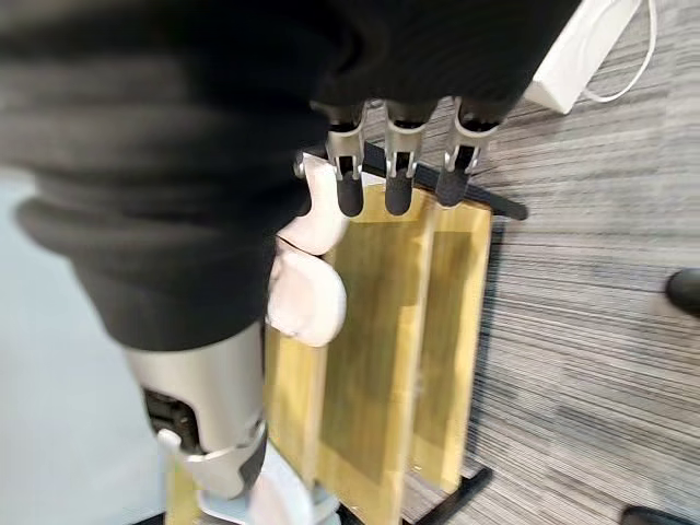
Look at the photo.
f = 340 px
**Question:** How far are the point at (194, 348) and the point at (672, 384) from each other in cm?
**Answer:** Best guess: 69.1 centimetres.

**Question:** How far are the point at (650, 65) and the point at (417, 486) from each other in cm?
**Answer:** Best guess: 91.6 centimetres.

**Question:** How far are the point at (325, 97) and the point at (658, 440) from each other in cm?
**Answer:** Best guess: 70.8 centimetres.

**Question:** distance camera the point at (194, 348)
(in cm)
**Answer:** That's 5.9 centimetres.

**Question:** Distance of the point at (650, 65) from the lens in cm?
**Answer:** Around 51.5 centimetres.

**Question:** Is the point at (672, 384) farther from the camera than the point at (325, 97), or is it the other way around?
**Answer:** The point at (672, 384).

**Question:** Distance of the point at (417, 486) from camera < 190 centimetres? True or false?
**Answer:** true

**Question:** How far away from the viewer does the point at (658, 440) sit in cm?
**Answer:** Roughly 50.4 centimetres.

